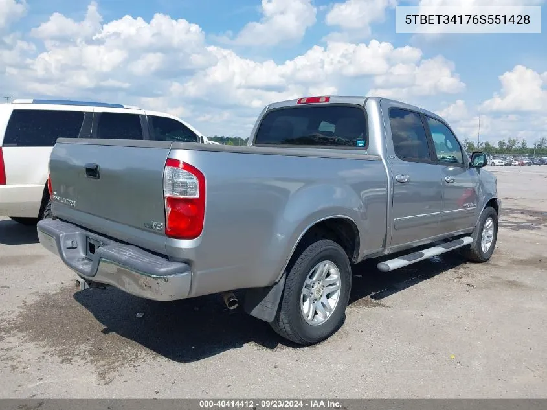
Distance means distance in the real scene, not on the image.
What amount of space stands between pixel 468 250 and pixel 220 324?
12.7 ft

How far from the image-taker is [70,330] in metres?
3.93

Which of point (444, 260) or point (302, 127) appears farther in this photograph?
point (444, 260)

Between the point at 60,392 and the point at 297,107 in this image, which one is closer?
the point at 60,392

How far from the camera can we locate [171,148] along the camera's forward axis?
2.82 metres

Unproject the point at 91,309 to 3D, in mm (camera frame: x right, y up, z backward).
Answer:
(-1725, -994, -4410)

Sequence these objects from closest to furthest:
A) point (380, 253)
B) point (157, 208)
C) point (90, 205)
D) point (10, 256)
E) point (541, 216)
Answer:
point (157, 208) < point (90, 205) < point (380, 253) < point (10, 256) < point (541, 216)

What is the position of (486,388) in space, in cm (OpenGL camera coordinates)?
(145, -125, -316)

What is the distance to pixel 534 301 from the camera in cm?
496

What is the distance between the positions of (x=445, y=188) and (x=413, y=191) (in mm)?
779

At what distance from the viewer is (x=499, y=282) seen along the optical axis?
567cm

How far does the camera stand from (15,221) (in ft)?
29.2

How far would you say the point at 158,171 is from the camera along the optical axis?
2871 mm

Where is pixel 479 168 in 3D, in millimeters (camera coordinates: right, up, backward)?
(2725, 488, -6156)

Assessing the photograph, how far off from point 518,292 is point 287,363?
3.23 m

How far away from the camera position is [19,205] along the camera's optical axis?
6562 mm

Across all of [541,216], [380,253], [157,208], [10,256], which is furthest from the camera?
[541,216]

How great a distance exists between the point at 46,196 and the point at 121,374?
14.5ft

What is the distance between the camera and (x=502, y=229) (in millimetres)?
9500

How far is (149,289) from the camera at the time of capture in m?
2.86

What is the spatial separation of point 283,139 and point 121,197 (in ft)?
7.74

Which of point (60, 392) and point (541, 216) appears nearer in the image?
point (60, 392)

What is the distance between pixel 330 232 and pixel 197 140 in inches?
223
